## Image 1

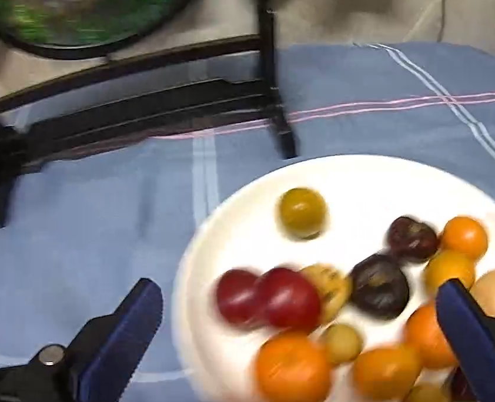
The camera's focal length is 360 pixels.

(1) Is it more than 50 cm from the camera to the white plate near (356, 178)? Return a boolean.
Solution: false
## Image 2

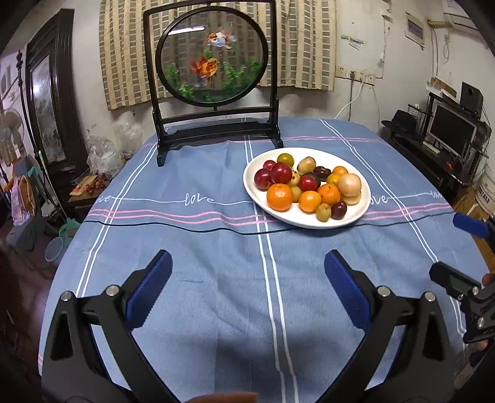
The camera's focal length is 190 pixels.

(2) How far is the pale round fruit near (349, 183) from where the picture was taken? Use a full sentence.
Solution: The distance between the camera and the pale round fruit near (349, 183) comes out to 29.6 cm.
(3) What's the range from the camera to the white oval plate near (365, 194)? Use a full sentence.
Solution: The white oval plate near (365, 194) is at a depth of 32.3 cm.
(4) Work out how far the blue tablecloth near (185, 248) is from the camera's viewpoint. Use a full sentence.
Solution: Looking through the camera, the blue tablecloth near (185, 248) is about 27.1 cm away.
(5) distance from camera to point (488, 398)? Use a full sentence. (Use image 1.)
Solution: The depth at point (488, 398) is 6.7 cm.
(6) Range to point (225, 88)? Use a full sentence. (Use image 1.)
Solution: In camera coordinates, point (225, 88) has a depth of 38.9 cm.
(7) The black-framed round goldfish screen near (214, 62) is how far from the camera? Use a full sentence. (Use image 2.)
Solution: The black-framed round goldfish screen near (214, 62) is at a depth of 40.7 cm.
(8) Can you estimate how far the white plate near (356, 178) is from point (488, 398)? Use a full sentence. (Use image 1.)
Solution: Measured in 3D, the distance from point (488, 398) to the white plate near (356, 178) is 24.7 cm.
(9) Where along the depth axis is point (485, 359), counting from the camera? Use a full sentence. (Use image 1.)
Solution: From the lens, point (485, 359) is about 7.2 cm away.
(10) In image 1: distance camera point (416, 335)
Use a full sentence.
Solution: In camera coordinates, point (416, 335) has a depth of 18.2 cm.
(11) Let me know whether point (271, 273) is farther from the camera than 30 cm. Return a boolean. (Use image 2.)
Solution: false
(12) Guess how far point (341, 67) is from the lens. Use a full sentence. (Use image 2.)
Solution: Relative to the camera, point (341, 67) sits at a depth of 92.3 cm.
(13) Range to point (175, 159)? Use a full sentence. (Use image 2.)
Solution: As far as I can tell, point (175, 159) is 48.6 cm from the camera.
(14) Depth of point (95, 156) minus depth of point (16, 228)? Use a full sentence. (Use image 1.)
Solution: Seen from the camera, point (95, 156) lies further off than point (16, 228) by about 7.3 cm.
